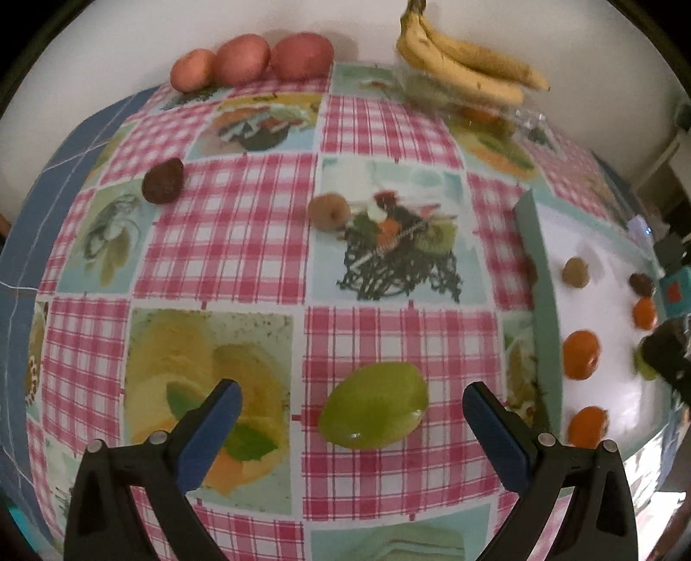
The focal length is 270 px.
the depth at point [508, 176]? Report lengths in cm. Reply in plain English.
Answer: 20.0cm from the camera.
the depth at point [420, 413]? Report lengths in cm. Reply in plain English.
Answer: 10.8cm from the camera.
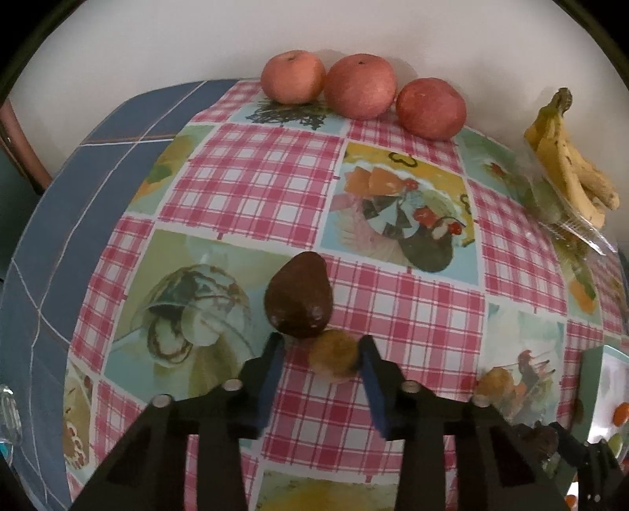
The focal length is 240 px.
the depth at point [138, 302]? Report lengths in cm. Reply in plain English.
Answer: 12.6cm from the camera.
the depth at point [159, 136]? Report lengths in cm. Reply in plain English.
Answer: 19.3cm from the camera.
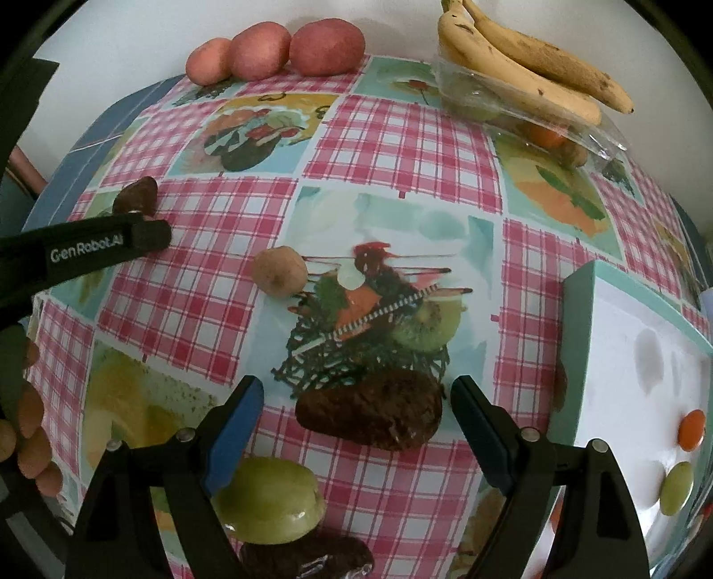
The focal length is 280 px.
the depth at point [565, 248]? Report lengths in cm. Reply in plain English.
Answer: 13.2cm from the camera.
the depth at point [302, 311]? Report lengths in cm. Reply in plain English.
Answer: 12.8cm from the camera.
